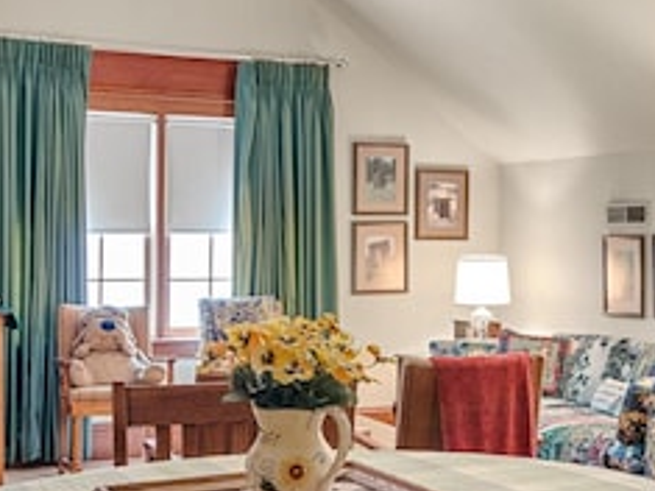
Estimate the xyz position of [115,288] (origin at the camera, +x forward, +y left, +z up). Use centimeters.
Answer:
(764, 125, -26)

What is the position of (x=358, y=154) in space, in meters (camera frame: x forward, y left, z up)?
(8.00, -0.20, 0.58)

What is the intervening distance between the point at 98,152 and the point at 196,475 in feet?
17.7

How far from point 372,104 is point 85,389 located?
102 inches

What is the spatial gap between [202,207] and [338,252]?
0.89 meters

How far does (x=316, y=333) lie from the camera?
1.97m

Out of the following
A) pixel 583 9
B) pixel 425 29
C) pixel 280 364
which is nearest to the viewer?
pixel 280 364

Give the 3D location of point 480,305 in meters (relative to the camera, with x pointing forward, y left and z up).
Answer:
(7.54, -0.94, -0.37)

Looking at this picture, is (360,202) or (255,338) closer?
(255,338)

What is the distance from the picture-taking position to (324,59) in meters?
7.87

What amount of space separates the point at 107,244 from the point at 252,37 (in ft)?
5.01

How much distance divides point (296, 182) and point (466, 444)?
3410 millimetres

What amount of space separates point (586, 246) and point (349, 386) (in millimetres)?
5712

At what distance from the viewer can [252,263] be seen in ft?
25.2

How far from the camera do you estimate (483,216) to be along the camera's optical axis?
27.4ft

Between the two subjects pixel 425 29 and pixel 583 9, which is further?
pixel 425 29

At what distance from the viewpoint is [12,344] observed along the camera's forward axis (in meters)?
7.03

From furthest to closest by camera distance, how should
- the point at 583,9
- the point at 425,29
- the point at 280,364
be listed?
the point at 425,29, the point at 583,9, the point at 280,364

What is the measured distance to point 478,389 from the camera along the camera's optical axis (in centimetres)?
466

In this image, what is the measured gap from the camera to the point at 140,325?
24.1ft

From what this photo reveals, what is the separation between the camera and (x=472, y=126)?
26.8ft

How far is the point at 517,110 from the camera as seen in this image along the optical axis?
7.51 m

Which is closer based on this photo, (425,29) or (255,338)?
(255,338)
